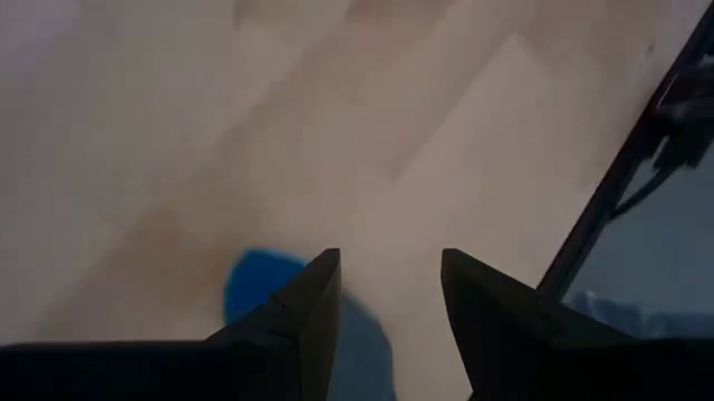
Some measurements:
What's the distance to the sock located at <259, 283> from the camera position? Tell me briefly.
About 0.192 meters from the camera.

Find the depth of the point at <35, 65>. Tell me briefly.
Close to 0.166 meters.

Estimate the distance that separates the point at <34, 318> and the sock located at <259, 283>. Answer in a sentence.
That's roughly 0.099 meters.

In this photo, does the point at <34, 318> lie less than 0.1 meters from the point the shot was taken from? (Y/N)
N

